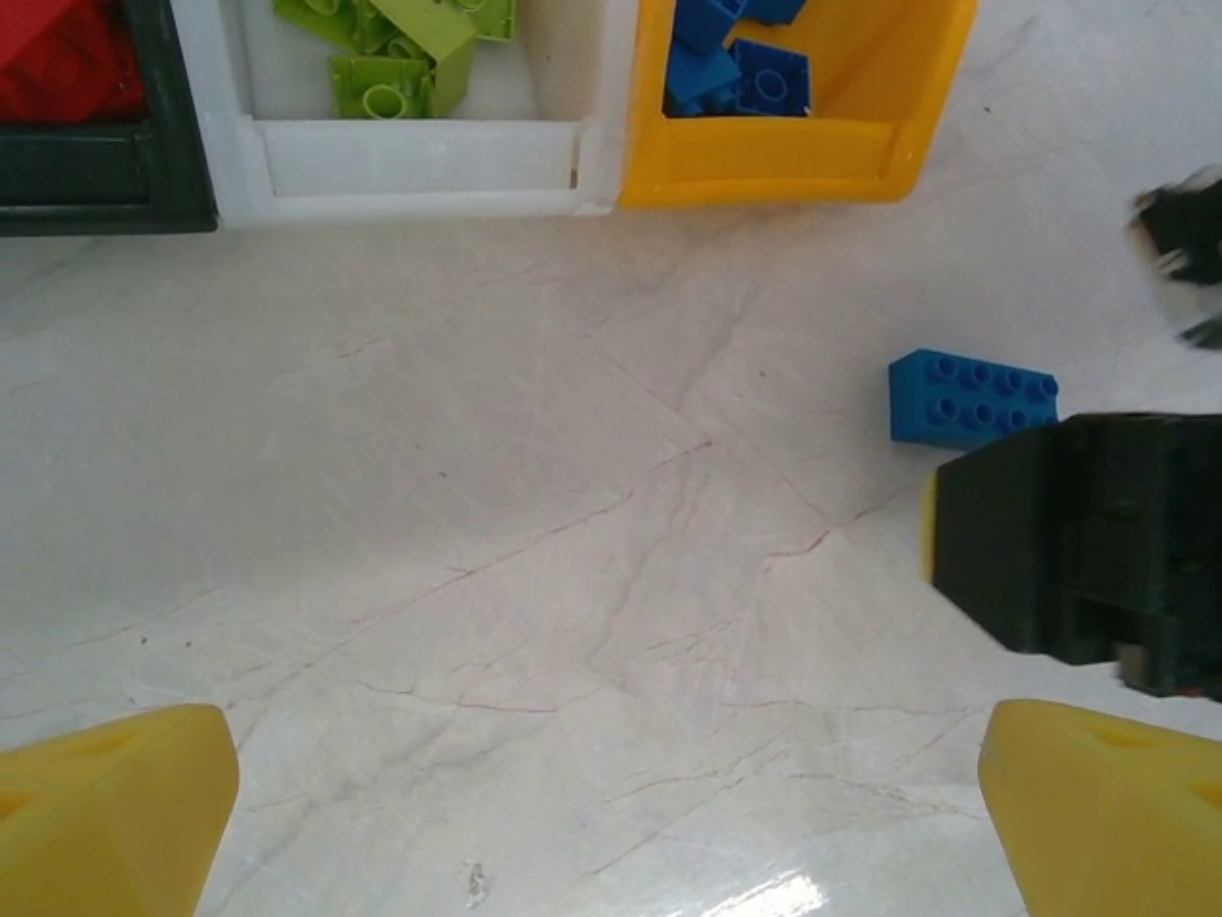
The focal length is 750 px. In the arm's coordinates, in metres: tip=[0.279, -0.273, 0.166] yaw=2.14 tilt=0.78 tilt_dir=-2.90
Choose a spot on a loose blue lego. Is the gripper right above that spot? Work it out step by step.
Loose blue lego: at (972, 400)
Where the gripper would land: (455, 702)
Offset right in the picture ≈ 0.187 m
Offset up in the picture ≈ 0.107 m
Picture right, in the arm's axes = (cos(yaw), sin(yaw)) = (cos(2.14), sin(2.14)) = (-0.539, 0.842)
Picture up, in the arm's axes = (-sin(yaw), cos(yaw)) = (-0.842, -0.539)
Move = offset right * picture right + offset up * picture up = 0.187 * (-0.539, 0.842) + 0.107 * (-0.842, -0.539) = (-0.191, 0.100) m
Goal = tip + move = (0.279, -0.273) + (-0.191, 0.100) = (0.088, -0.173) m
Distance to move = sqrt((-0.191)^2 + 0.100^2) = 0.216 m
Lined up (within 0.02 m)? 0.216 >= 0.02, so no
